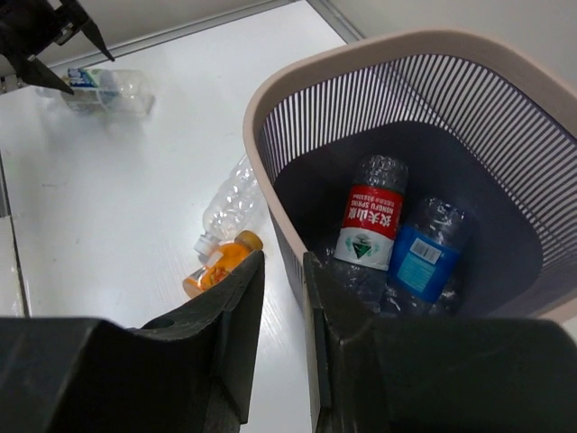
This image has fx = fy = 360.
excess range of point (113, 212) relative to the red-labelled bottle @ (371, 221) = 6.5 inches
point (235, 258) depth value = 18.6 inches
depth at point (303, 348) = 18.3 inches
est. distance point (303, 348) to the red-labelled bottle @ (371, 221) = 7.8 inches
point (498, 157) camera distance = 13.7 inches
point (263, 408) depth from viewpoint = 17.0 inches
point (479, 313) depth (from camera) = 14.3 inches
